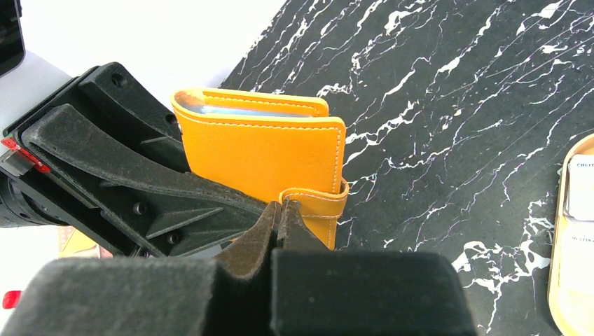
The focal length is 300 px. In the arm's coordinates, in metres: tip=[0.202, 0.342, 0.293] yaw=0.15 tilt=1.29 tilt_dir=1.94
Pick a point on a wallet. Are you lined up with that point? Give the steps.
Wallet: at (263, 139)
Going straight down, the gripper lands at: (429, 248)
Offset right in the image ≈ 0.011 m (measured parallel to the ground, though from here the point appears left of the landing spot)
Offset up in the image ≈ 0.023 m
Image right, in the arm's axes = (cos(yaw), sin(yaw)) = (cos(0.15), sin(0.15)) = (0.989, 0.149)
Image up, in the arm's axes = (-sin(yaw), cos(yaw)) = (-0.149, 0.989)
Move = offset right × image right + offset up × image up = 0.011 × (0.989, 0.149) + 0.023 × (-0.149, 0.989) = (0.007, 0.024) m
Target = tip + move = (0.202, 0.342) + (0.007, 0.024) = (0.209, 0.366) m
Length of the move = √(0.007² + 0.024²) = 0.025 m
Lined up (within 0.02 m)? 0.025 ≥ 0.02, so no
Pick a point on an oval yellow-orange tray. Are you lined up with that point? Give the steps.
Oval yellow-orange tray: at (570, 302)
Going straight down, the gripper lands at: (429, 248)
Offset right in the image ≈ 0.115 m
Offset up in the image ≈ -0.056 m
Image right, in the arm's axes = (cos(yaw), sin(yaw)) = (cos(0.15), sin(0.15)) = (0.989, 0.149)
Image up, in the arm's axes = (-sin(yaw), cos(yaw)) = (-0.149, 0.989)
Move = offset right × image right + offset up × image up = 0.115 × (0.989, 0.149) + (-0.056) × (-0.149, 0.989) = (0.122, -0.038) m
Target = tip + move = (0.202, 0.342) + (0.122, -0.038) = (0.324, 0.304) m
Length of the move = √(0.122² + (-0.038)²) = 0.128 m
Lined up (within 0.02 m)? 0.128 ≥ 0.02, so no
